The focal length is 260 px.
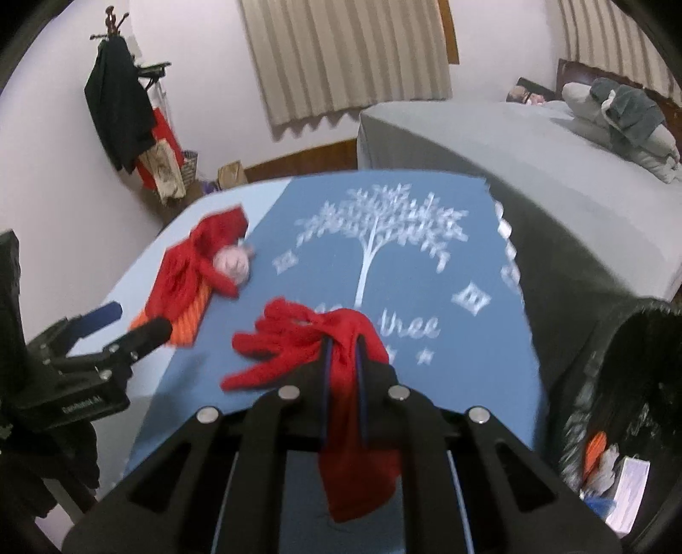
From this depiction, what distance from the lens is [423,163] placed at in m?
0.884

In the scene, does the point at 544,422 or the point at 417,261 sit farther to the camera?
the point at 417,261

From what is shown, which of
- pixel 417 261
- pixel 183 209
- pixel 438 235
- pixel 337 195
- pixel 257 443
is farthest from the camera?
pixel 183 209

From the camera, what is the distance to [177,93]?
1.321 metres

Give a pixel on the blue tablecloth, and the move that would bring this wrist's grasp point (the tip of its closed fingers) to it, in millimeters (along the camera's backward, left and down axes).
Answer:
(447,383), offset (-25, -69, 32)

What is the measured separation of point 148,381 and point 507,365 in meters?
0.315

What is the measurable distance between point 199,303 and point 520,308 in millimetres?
310

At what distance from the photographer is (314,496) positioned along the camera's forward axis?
4.55 inches

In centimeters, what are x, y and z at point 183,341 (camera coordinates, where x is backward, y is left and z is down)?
(-21.1, 15.3, 5.9)

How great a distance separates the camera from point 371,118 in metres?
1.283

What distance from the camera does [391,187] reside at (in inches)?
14.32

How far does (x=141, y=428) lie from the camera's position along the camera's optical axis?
153mm

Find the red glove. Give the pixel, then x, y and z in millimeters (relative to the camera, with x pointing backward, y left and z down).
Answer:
(298, 336), at (-142, 25, 31)

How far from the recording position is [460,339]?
0.176 metres

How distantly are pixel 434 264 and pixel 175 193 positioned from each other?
1.494 metres

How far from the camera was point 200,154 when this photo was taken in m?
1.757

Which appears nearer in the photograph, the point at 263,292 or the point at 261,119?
the point at 263,292

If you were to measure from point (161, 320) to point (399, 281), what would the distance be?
19.3cm

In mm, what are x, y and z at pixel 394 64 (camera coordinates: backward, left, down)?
(-1496, -401, -1698)
